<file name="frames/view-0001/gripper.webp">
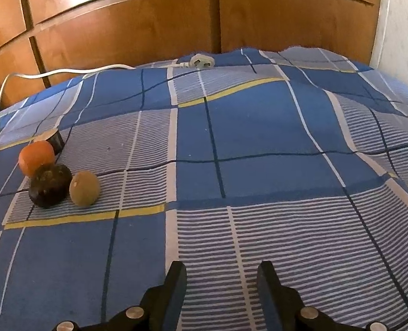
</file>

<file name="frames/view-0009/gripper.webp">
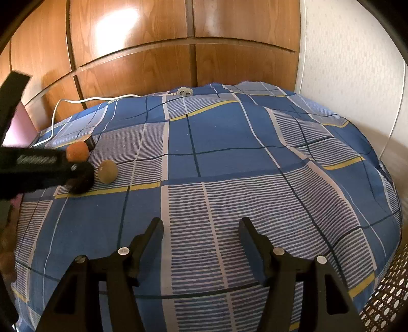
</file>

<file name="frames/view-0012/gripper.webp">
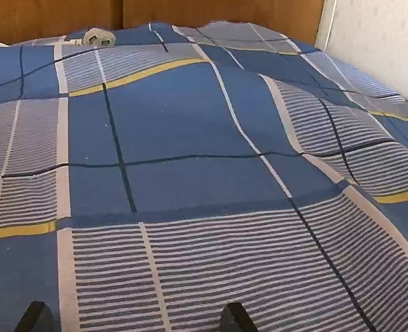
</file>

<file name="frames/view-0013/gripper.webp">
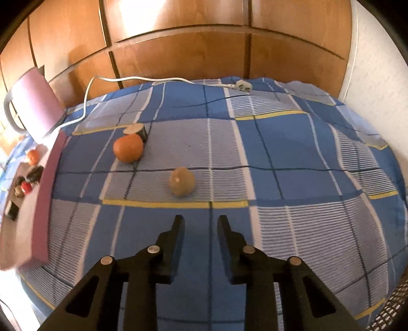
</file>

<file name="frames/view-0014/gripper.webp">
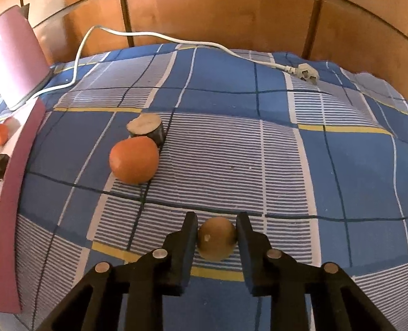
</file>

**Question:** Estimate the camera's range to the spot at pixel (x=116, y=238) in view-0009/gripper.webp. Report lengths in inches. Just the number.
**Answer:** 4.5

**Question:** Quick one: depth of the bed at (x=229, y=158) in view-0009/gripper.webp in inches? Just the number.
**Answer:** 7.3

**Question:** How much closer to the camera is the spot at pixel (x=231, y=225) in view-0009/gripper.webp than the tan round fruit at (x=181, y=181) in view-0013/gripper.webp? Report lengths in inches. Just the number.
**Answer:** 1.0

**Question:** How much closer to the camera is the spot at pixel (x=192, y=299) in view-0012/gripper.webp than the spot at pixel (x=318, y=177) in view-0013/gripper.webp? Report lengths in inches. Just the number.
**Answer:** 1.6

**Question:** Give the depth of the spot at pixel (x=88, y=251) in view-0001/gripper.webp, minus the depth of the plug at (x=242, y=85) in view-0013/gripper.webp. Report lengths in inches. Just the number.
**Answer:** -5.9

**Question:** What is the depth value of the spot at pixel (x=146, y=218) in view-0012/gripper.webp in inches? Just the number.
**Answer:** 6.1

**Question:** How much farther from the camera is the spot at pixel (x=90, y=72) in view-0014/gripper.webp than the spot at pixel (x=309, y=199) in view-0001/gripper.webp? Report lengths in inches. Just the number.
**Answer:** 5.3

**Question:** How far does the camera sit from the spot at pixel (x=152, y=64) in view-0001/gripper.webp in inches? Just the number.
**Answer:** 16.5

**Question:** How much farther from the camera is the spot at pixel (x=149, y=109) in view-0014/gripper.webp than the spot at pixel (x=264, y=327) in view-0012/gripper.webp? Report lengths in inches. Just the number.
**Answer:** 3.8

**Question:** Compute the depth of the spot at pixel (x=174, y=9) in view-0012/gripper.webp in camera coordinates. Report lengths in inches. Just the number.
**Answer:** 18.4

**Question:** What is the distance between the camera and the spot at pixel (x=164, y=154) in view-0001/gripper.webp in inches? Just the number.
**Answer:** 8.2

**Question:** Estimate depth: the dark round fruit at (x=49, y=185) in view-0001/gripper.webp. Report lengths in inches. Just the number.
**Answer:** 6.6

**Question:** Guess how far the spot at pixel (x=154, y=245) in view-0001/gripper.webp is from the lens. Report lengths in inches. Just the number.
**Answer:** 5.4

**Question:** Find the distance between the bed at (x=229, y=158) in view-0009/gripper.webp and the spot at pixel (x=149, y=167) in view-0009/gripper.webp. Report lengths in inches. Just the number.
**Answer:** 3.8

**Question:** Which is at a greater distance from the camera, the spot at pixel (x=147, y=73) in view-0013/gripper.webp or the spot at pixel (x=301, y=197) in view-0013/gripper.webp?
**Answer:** spot at pixel (x=147, y=73) in view-0013/gripper.webp

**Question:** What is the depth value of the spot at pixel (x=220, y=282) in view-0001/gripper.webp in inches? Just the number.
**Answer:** 4.6

